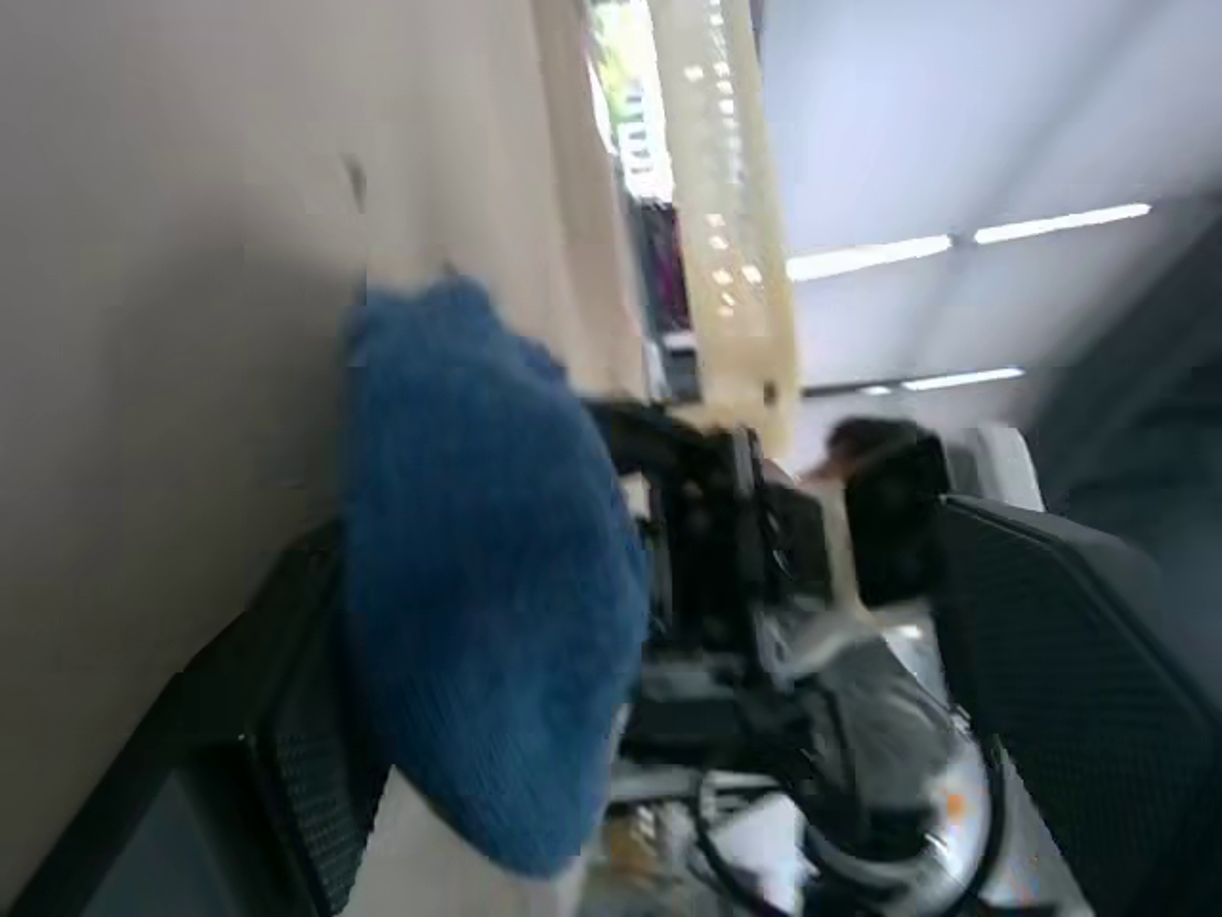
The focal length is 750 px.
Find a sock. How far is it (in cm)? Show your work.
Position in the image: (487, 633)
Edge pixels: (340, 596), (644, 596)
Size in pixels = 644 - 340 = 304 px
Physical size ≈ 3.3 cm
Distance = focal length * physical size / size in pixels = 750 * 3.3 / 304 = 8.1 cm
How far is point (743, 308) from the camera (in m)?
0.368
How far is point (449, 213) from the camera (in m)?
0.168
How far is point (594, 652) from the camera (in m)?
0.083
